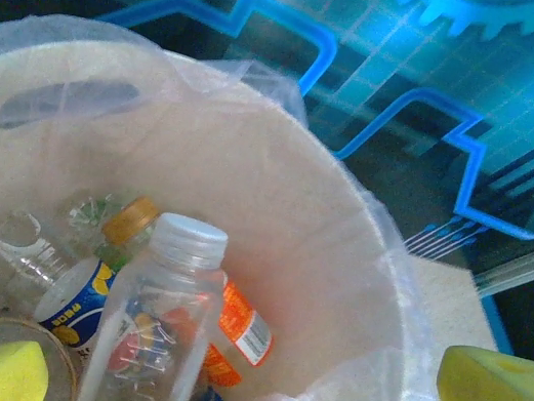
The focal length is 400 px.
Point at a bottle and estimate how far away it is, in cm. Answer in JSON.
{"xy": [164, 303], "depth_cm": 18.7}
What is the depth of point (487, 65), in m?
0.424
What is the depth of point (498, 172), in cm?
57.7
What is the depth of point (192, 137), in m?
0.291
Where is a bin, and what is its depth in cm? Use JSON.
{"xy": [34, 111], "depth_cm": 22.5}
